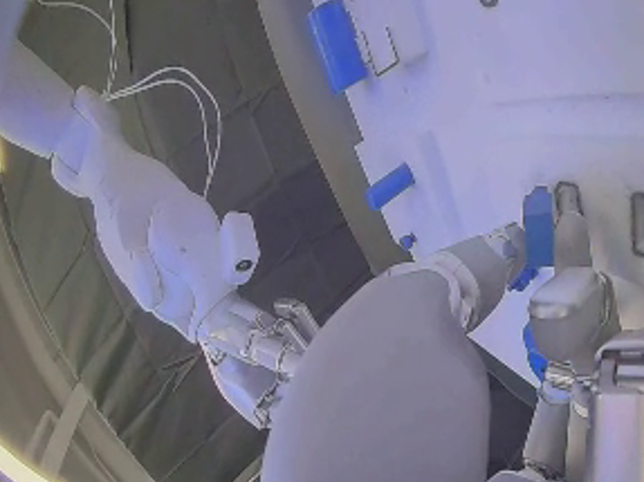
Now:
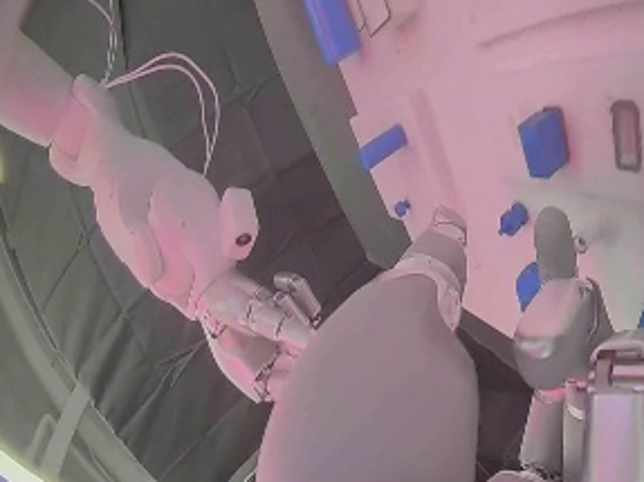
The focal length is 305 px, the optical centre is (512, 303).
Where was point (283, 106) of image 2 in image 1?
[289, 113]
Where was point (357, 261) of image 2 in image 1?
[361, 271]
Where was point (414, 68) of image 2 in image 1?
[422, 111]
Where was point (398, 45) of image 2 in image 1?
[405, 85]
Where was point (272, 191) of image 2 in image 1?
[276, 198]
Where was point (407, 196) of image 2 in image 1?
[413, 231]
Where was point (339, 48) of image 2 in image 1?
[345, 77]
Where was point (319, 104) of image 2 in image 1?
[324, 122]
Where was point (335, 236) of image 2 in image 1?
[338, 244]
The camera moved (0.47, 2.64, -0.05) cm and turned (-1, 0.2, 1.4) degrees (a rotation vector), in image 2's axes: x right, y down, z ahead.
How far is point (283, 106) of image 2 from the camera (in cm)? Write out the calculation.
In image 1: (289, 113)
Lens distortion: too large to triangulate
Depth ≈ 76.2 cm
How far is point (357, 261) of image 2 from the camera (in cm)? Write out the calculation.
In image 1: (361, 271)
Lens distortion: too large to triangulate
Depth ≈ 124.2 cm
